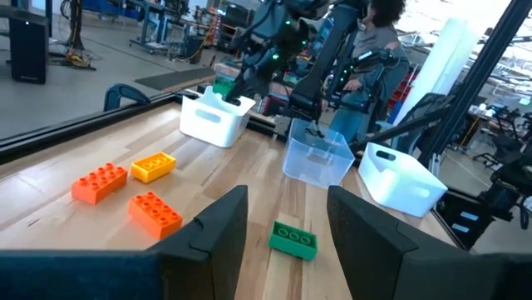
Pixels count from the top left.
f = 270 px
The distance from the fingertips to the yellow-orange block seen at x=154, y=166 is 354 millimetres.
To be in line with the red-orange block seen at x=152, y=212, the fingertips should slide 147 millimetres left.
The axial distance from the jaws to the red-orange block seen at x=152, y=212 is 177 millimetres.
